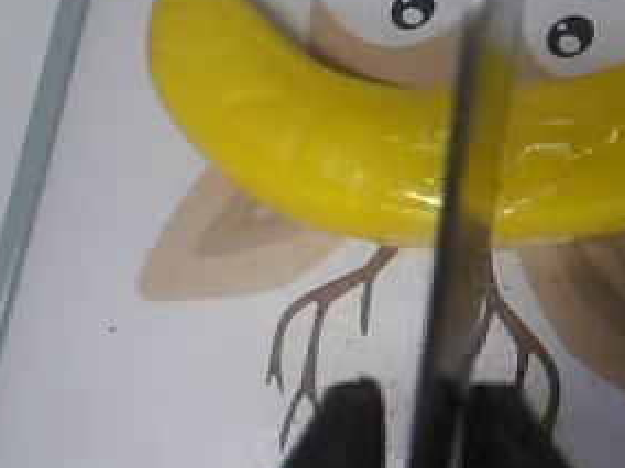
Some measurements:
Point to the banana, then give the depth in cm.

(531, 115), 22 cm

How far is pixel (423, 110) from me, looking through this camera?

23 cm.

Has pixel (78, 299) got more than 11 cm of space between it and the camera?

Yep.

